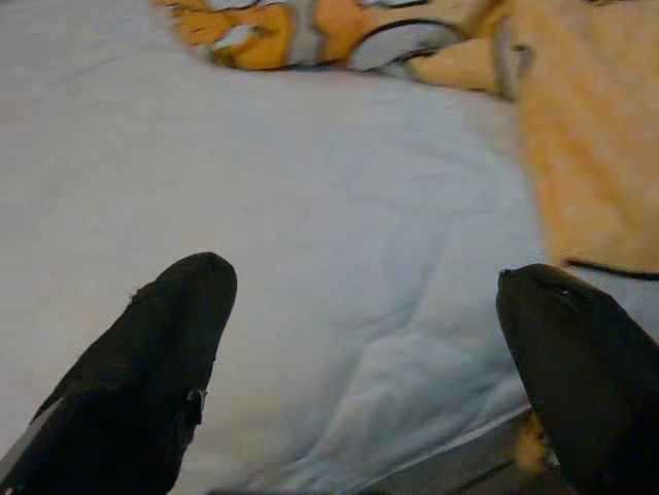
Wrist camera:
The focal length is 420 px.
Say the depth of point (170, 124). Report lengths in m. 0.482m
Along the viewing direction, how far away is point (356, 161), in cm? 39.1cm
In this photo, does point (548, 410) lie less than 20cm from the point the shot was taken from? yes
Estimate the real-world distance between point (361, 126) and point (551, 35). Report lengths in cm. 18.4cm
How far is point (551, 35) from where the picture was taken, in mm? 367mm
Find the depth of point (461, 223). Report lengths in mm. 331mm
